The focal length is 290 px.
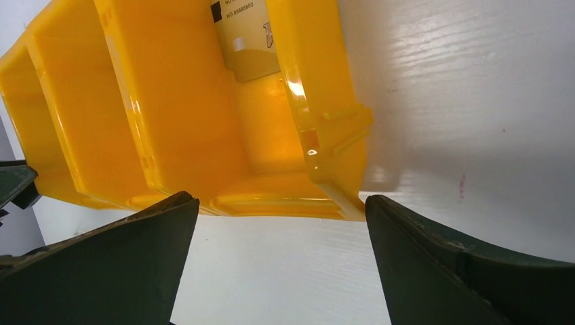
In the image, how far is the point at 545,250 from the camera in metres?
0.15

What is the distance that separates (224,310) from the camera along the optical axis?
0.32m

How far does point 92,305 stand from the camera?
6.8cm

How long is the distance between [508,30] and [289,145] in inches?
5.44

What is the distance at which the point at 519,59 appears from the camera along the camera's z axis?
0.13 meters

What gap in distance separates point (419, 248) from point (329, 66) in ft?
0.33

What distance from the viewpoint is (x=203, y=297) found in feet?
1.12

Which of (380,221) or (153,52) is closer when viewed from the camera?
(380,221)

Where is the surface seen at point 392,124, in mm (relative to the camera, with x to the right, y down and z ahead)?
(63, -22, 173)

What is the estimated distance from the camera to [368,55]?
16.9 centimetres

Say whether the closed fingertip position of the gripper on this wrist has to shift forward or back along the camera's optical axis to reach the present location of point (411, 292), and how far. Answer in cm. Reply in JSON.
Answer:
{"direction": "back", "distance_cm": 5.4}

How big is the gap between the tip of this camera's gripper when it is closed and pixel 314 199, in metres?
0.02

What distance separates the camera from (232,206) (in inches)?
7.96

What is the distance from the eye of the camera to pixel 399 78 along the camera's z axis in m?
0.16

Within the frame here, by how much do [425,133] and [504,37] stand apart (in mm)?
56

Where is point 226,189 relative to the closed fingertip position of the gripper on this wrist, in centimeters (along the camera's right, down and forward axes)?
(-4.2, 0.3, 7.1)

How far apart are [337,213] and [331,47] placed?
9.0cm

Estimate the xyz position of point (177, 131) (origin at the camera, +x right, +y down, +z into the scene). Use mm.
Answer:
(-72, -20, 194)

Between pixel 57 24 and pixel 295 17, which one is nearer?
pixel 295 17

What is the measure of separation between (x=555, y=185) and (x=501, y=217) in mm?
28

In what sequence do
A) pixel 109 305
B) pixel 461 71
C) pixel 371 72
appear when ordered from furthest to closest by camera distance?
pixel 371 72 > pixel 461 71 > pixel 109 305

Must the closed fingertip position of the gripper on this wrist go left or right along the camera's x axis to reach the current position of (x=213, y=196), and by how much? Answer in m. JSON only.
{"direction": "left", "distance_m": 0.049}

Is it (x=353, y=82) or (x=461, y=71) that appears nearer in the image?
(x=461, y=71)

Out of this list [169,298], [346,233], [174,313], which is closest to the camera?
[169,298]

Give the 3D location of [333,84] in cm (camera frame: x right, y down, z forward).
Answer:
(2.5, -4.0, 15.3)

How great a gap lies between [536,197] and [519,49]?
0.07 m

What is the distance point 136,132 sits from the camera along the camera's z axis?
182mm
